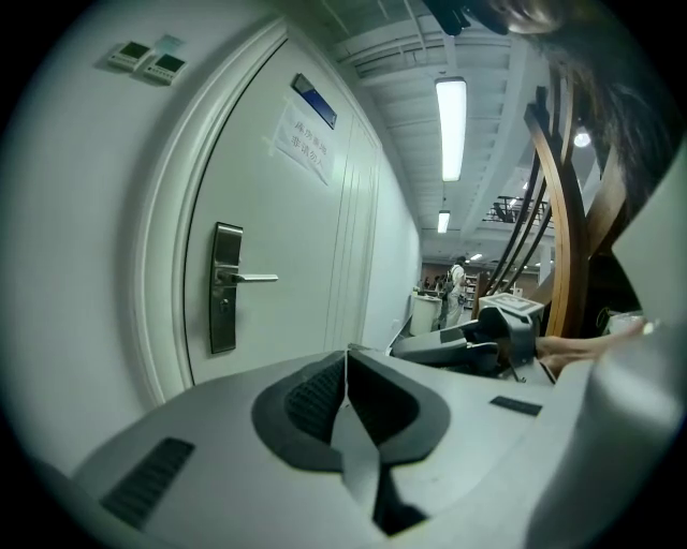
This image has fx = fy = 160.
(1) I want to know how far the spot at [338, 314] is from the camera. Measure in inches. No need to be exact.
Solution: 33 inches
(2) Which is at less depth: the spot at [481, 166] or the spot at [265, 302]?
Solution: The spot at [265, 302]
(3) Work out which of the spot at [220, 286] and the spot at [364, 222] is closer to the camera.
Solution: The spot at [220, 286]
(4) Is the spot at [414, 290] less than 200 inches out from the lens? Reply YES or NO.
Solution: YES
(5) Give me the depth of the spot at [419, 137]. Measure in inches. No need to be exact.
Solution: 54 inches
